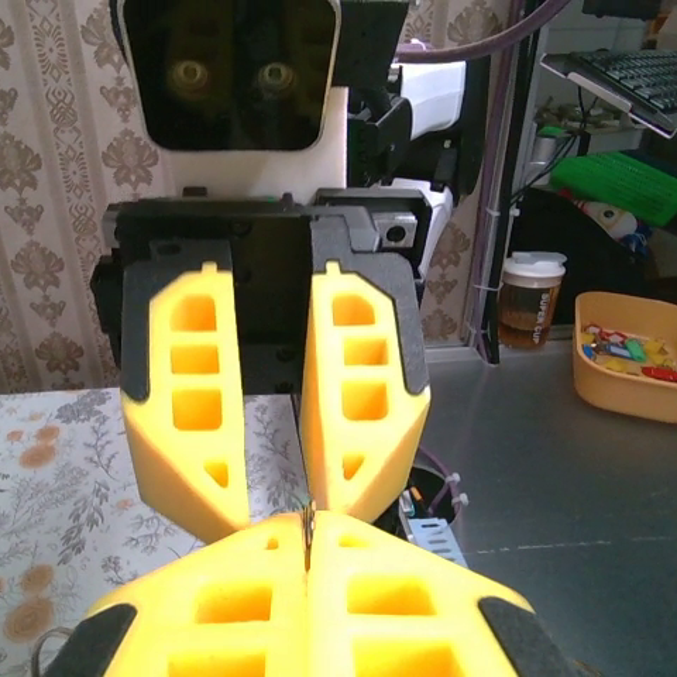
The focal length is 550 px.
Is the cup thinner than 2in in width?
no
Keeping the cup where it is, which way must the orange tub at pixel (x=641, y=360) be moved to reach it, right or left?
left
